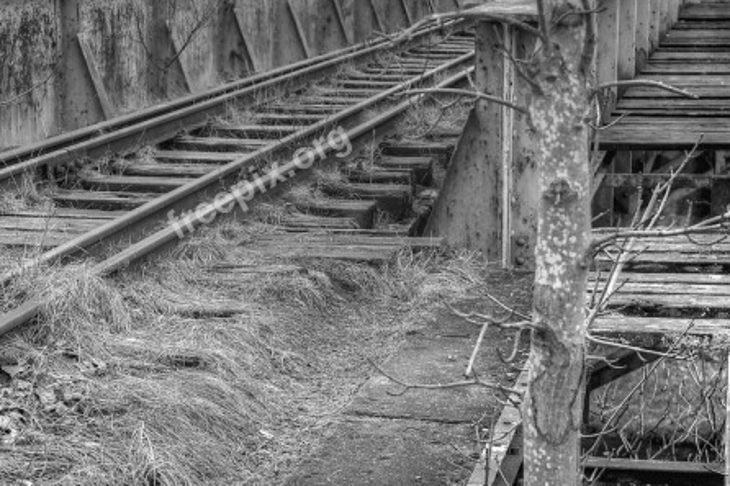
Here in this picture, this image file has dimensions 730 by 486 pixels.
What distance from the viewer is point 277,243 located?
372 inches

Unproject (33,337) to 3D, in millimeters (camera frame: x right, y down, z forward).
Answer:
(-1687, 484, 6715)

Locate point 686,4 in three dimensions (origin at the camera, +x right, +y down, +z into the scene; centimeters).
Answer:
(611, -455, 2563)

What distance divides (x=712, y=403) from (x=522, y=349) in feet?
3.45

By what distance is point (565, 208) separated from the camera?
2765mm

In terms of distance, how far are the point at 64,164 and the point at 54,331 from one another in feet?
15.2

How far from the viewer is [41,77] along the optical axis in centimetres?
1324

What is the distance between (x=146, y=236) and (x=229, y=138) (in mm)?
4404

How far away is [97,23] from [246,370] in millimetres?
8574

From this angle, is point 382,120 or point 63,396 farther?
point 382,120

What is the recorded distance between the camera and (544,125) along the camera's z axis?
2777mm

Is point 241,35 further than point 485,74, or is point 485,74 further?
point 241,35

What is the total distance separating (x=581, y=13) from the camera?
108 inches

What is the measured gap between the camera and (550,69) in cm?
277

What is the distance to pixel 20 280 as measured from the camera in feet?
23.8

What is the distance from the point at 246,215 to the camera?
1015 centimetres

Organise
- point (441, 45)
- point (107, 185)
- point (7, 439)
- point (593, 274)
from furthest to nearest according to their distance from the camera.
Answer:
point (441, 45), point (107, 185), point (593, 274), point (7, 439)

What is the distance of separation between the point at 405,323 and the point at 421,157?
15.9 ft

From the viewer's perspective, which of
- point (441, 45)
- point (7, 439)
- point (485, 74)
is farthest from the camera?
point (441, 45)

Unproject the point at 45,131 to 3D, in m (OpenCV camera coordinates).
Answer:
(-3.22, -1.12, 13.28)

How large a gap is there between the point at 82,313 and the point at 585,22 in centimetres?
487

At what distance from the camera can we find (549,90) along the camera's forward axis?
109 inches

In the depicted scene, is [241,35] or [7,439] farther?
[241,35]
